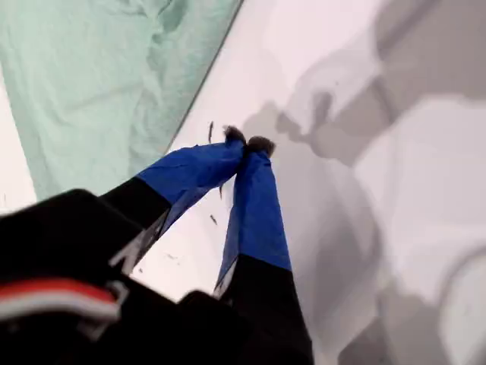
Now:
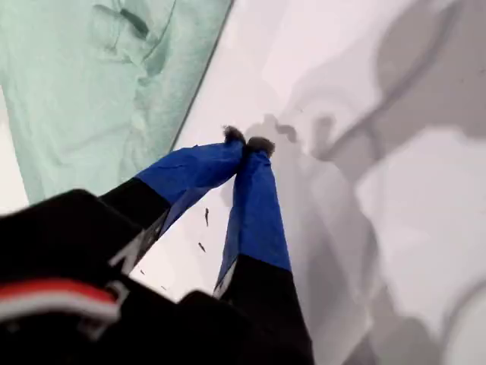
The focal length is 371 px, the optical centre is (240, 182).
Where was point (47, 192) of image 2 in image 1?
[47, 152]
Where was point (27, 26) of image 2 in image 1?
out of view
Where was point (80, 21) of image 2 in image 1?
out of view
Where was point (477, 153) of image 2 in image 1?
out of view
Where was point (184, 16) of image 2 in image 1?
out of view
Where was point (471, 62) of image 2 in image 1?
out of view
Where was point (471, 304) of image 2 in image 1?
out of view
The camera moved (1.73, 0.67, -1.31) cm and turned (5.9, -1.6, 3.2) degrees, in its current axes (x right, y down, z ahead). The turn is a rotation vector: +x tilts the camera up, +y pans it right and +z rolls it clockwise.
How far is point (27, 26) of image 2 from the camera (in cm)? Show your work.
In image 1: out of view, so can't triangulate
Depth ≈ 33.6 cm
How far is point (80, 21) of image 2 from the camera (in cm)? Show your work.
In image 1: out of view, so can't triangulate
Depth ≈ 29.0 cm
